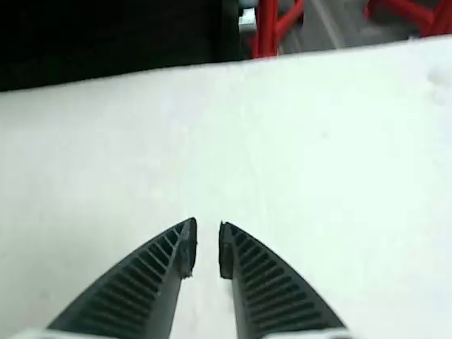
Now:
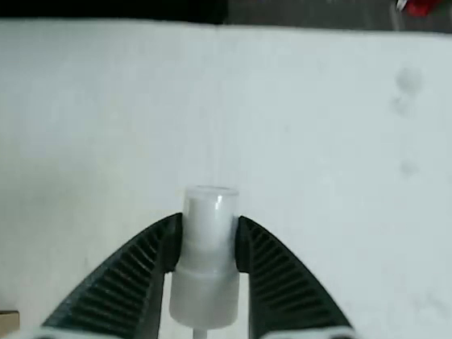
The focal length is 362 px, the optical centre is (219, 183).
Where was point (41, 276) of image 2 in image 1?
hidden
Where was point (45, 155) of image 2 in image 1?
[95, 214]
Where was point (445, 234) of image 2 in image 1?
out of view
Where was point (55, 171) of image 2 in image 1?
[105, 227]
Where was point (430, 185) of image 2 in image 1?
out of view
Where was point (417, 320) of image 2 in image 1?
out of view
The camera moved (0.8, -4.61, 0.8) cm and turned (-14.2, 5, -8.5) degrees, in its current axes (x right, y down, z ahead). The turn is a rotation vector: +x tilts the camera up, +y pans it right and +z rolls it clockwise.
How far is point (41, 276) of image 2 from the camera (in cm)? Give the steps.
In image 1: hidden, so can't triangulate
Estimated depth ≈ 27.3 cm
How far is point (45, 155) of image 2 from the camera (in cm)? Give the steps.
In image 1: (95, 214)
Lens distortion: small
Without the rotation = (95, 214) rotated by (14.2, -5, 8.5) degrees = (60, 101)
Parallax in y = 101 - 155 = -54 px
Pixels from centre = 101 - 183 = -82 px
Depth = (focal length · move down - pixels from centre · move ahead) / parallax = (362 · (-4.61) - (-82) · 0.8) / (-54) = (-1668.82 - (-65.6)) / (-54) = -1603.22 / (-54) = 29.7 cm
